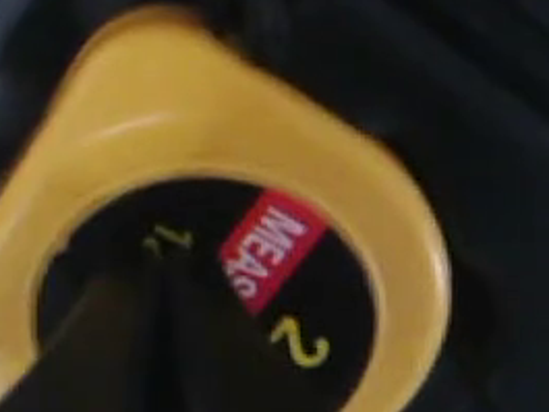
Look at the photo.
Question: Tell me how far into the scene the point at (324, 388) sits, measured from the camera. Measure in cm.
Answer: about 12.6 centimeters

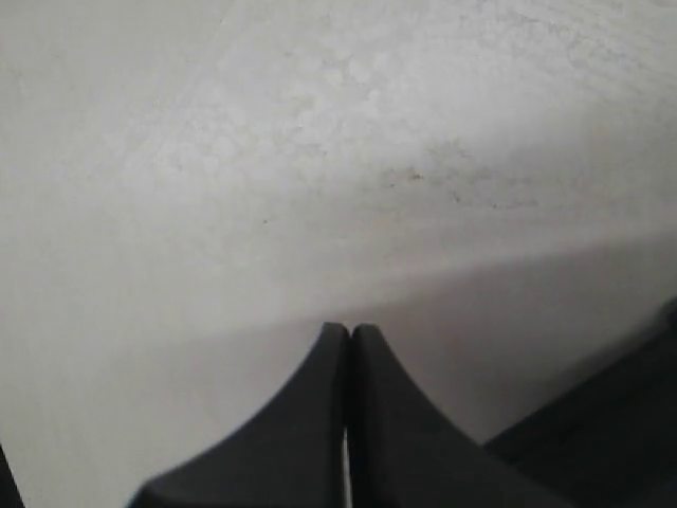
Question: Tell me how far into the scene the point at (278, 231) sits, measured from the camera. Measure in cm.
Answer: about 19.8 centimeters

